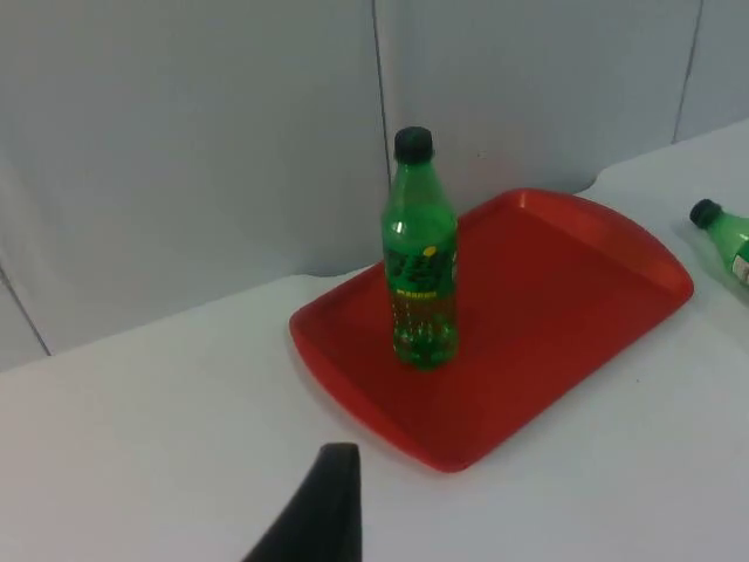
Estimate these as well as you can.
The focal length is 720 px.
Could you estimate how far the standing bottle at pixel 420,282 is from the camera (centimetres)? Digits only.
60.7
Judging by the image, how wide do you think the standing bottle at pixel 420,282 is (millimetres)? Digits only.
62
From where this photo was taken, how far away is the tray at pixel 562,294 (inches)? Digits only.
29.7
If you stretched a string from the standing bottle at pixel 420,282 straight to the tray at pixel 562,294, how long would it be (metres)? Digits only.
0.217
